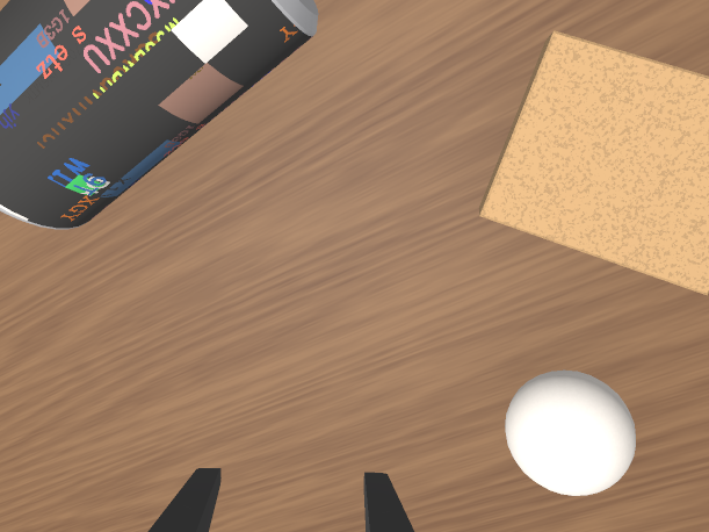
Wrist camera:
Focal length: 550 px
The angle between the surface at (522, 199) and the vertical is 90°.
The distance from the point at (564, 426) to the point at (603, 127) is 0.09 metres.
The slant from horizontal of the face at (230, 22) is 48°.
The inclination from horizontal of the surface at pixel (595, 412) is 50°.
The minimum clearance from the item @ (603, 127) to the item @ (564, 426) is 0.04 metres.
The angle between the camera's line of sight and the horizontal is 72°.
